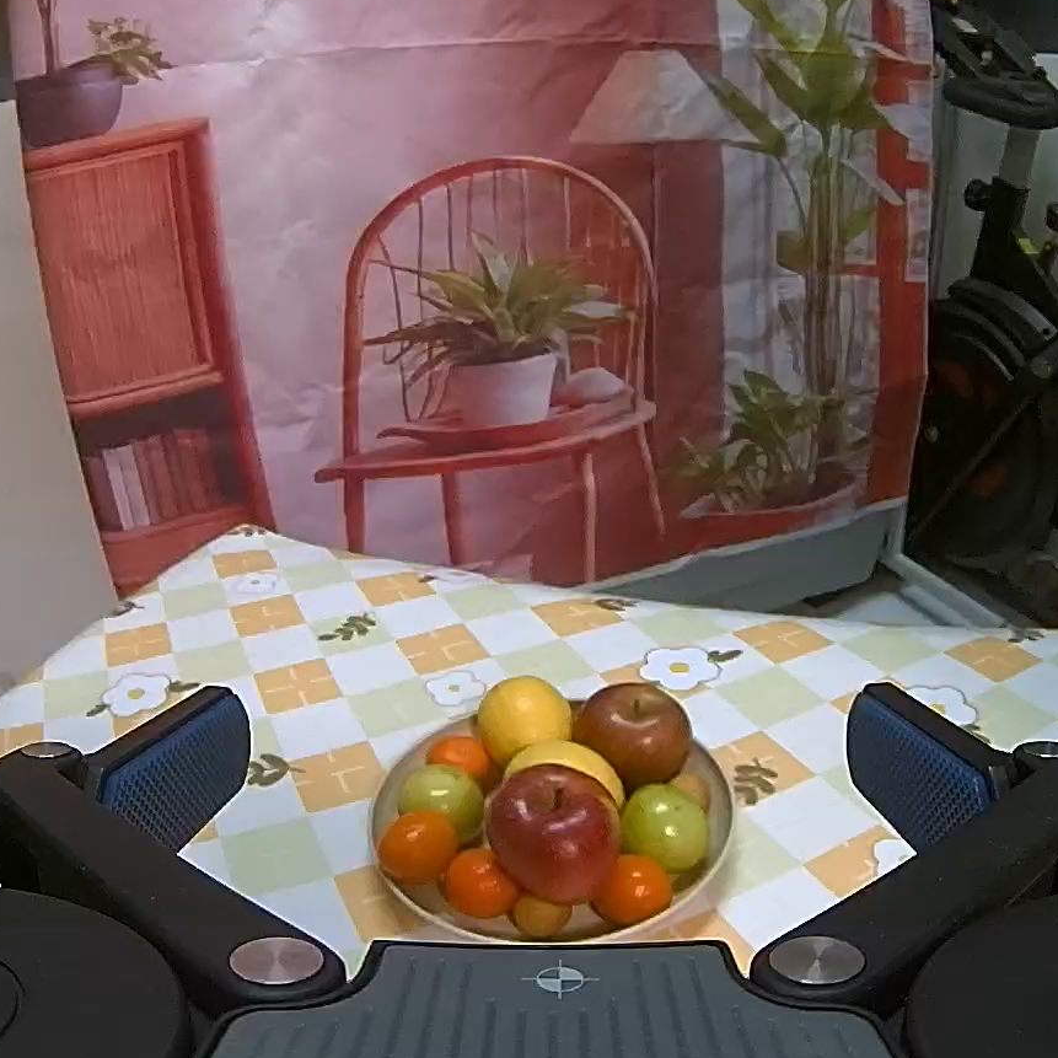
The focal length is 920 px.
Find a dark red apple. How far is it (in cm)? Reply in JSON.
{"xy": [635, 724], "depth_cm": 48.3}
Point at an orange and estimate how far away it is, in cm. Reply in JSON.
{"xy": [423, 841], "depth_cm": 42.3}
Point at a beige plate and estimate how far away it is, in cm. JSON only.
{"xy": [423, 901], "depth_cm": 42.3}
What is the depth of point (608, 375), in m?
1.200
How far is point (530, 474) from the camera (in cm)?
120.3
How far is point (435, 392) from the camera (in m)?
1.115
